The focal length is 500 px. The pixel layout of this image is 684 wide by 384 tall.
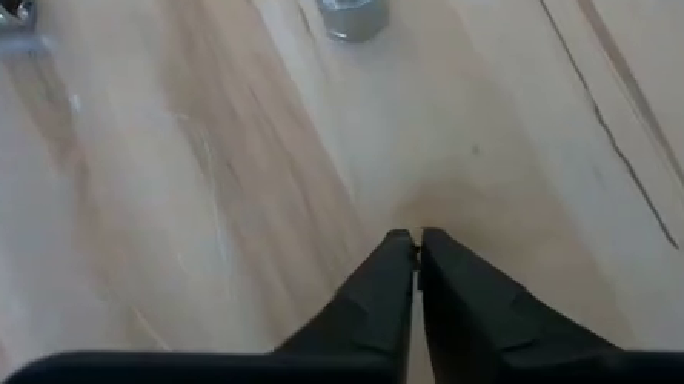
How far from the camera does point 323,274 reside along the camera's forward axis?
0.117m

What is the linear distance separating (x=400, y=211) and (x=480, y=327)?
0.052 meters

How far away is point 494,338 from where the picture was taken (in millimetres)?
61

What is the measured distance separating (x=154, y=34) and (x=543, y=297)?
11.3 cm

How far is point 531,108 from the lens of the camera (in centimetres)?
11.4

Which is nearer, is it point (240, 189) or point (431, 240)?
point (431, 240)

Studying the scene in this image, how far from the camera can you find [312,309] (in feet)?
0.381

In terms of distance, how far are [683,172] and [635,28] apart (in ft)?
0.118

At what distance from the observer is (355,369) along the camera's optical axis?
0.035m

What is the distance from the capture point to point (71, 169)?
4.95 inches

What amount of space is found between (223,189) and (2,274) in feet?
0.188

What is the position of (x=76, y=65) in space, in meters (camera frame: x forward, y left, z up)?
(0.128, 0.067, 0.032)

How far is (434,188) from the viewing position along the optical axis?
11.5 cm

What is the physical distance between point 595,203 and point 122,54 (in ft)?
0.394

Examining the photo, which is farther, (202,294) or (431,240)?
(202,294)

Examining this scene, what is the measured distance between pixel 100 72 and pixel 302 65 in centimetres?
5.1

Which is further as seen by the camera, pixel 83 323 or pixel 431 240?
pixel 83 323

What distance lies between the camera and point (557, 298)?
0.358 ft

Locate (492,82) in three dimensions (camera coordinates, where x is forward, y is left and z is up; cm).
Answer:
(11.6, -3.6, 2.6)

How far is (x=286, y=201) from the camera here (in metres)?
0.119

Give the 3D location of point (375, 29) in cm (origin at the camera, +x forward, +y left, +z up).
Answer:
(11.8, -0.8, 3.9)
